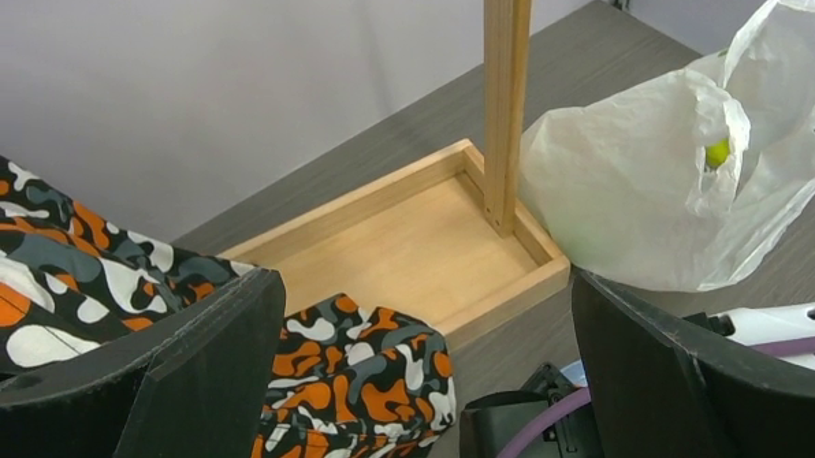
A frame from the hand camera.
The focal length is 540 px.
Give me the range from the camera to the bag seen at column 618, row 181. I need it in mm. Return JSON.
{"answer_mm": 516}

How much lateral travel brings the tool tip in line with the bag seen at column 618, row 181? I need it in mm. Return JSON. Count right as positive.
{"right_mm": 179}

